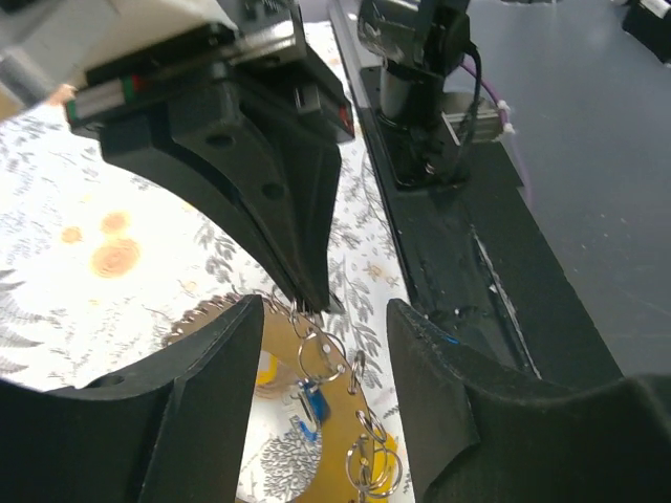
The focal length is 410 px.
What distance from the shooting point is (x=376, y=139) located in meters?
0.416

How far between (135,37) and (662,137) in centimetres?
48.7

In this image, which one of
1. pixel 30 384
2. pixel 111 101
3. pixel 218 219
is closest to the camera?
pixel 111 101

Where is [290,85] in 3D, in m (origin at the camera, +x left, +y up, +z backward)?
(0.013, 0.063, -0.152)

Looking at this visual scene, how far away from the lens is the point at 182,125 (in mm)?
116

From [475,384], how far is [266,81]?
117 mm

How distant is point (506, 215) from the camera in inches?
13.97

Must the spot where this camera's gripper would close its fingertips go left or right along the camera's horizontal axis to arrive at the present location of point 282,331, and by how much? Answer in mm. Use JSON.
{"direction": "left", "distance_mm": 21}

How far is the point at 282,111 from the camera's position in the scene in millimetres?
140

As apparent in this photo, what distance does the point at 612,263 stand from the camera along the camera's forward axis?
0.323 m

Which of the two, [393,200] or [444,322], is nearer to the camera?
[444,322]

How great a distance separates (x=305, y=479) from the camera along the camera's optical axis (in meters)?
0.244

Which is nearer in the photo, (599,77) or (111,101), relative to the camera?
(111,101)

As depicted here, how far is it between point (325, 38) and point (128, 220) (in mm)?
357

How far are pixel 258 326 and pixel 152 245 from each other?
253mm

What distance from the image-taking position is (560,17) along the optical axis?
54.9cm

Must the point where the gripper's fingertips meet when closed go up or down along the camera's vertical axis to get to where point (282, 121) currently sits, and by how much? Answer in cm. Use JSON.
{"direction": "up", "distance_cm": 6.4}

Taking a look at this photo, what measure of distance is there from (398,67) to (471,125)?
8.4 cm

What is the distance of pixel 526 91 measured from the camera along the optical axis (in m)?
0.458

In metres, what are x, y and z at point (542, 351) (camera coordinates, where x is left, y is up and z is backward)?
(-0.149, -0.067, -0.283)

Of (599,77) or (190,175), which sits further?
(599,77)

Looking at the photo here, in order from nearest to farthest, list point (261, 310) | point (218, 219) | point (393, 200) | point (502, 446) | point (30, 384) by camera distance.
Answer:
point (502, 446), point (261, 310), point (218, 219), point (30, 384), point (393, 200)

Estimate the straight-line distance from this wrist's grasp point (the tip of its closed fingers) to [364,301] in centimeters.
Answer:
16.7

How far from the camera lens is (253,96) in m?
0.122

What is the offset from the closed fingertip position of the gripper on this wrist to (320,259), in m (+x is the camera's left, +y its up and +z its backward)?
(0.002, 0.016, -0.049)

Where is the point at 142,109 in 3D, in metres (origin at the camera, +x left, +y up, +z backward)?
(0.054, 0.043, -0.120)

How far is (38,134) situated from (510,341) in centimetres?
51.6
